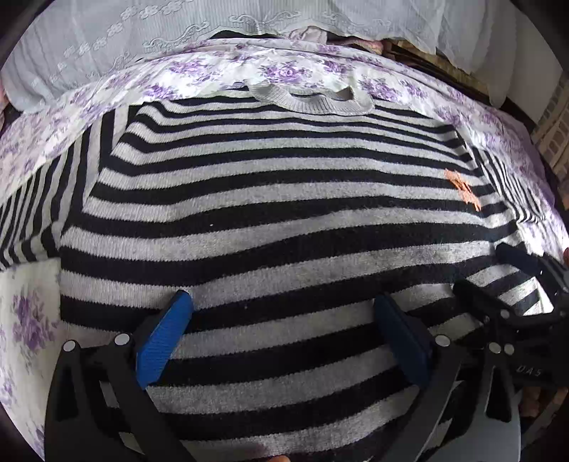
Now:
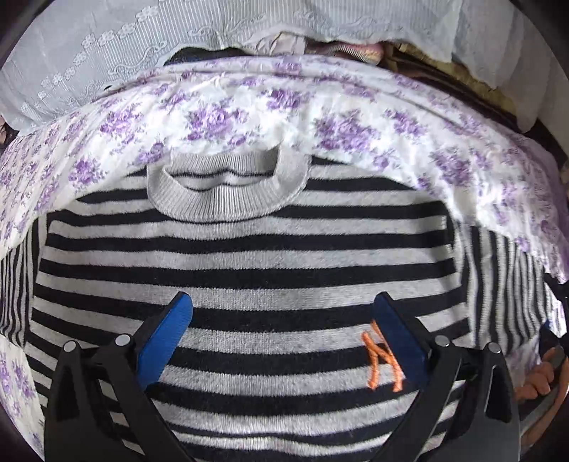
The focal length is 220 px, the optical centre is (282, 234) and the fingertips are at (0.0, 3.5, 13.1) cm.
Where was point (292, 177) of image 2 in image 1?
[364, 103]
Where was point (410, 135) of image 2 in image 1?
[418, 96]
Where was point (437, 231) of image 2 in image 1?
[454, 139]
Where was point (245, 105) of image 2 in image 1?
[308, 67]
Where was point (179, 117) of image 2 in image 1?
[253, 68]
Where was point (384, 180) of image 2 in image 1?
[415, 113]
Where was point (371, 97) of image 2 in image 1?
[389, 72]
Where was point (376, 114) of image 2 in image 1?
[395, 82]
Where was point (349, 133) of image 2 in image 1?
[382, 90]
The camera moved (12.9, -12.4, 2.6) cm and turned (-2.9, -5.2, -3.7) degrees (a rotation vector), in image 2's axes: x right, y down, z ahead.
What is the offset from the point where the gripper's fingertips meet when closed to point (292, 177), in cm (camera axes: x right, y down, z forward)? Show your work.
Match in image 1: (364, 103)
Lens distortion: too large to triangulate
Estimated depth ≈ 18.6 cm
Right of the camera = (x - centre x) * depth / focal length = (292 - 282) * 18.6 / 220 = 0.8 cm
Down from the camera = (y - centre y) * depth / focal length = (177 - 234) * 18.6 / 220 = -4.8 cm
From the fingertips = (right, down, depth) - fingertips = (0.8, -4.8, 18.6) - (0.0, 3.5, 13.1) = (0.8, -8.3, 5.5) cm
Between the fingers? no
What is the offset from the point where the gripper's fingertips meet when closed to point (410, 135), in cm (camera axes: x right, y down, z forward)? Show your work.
Match in image 1: (418, 96)
Lens distortion: too large to triangulate
Estimated depth ≈ 22.3 cm
Right of the camera ≈ 16.2 cm
Down from the camera ≈ -12.5 cm
From the fingertips = (right, down, depth) - fingertips = (16.2, -12.5, 22.3) - (0.0, 3.5, 13.1) = (16.2, -16.0, 9.2) cm
Between the fingers? no
